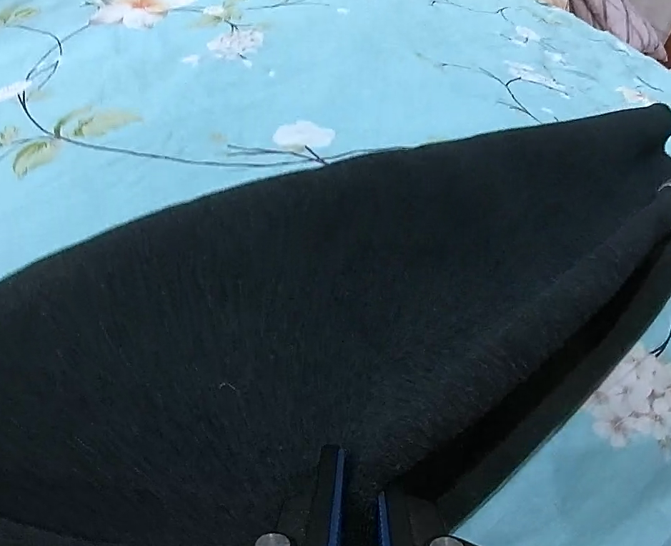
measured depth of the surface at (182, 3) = 37.0 cm.
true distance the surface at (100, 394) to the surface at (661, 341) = 24.3 cm.
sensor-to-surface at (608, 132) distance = 22.0 cm.
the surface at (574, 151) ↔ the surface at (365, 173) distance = 12.7 cm.
